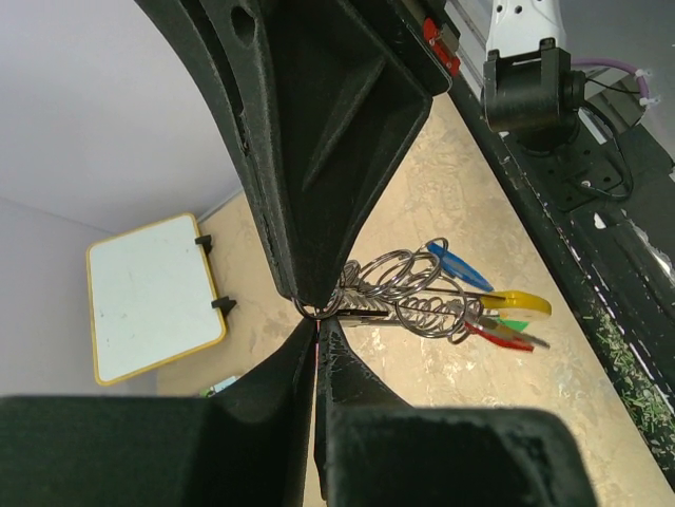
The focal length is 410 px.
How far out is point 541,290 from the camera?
45.4 centimetres

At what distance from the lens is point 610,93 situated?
0.460 meters

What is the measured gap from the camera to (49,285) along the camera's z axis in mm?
721

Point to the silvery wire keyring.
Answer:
(417, 306)

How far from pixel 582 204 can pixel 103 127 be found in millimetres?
708

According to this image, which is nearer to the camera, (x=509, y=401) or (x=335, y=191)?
(x=335, y=191)

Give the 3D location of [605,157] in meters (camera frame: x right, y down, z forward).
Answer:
(0.286, -0.108, 0.442)

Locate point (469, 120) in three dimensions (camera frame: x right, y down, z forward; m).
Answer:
(0.177, -0.189, 0.569)

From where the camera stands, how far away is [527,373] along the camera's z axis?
1.444 ft

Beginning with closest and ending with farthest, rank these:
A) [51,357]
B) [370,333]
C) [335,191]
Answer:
[335,191]
[370,333]
[51,357]

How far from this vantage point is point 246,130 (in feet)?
0.391

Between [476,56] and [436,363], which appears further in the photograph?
[476,56]

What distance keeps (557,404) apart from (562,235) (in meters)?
0.183

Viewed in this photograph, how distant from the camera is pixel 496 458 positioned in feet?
0.101

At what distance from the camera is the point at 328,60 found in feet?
0.393

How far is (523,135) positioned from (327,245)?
41.7 cm

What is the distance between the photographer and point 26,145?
0.655 m

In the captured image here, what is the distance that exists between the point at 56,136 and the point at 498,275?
0.704 metres
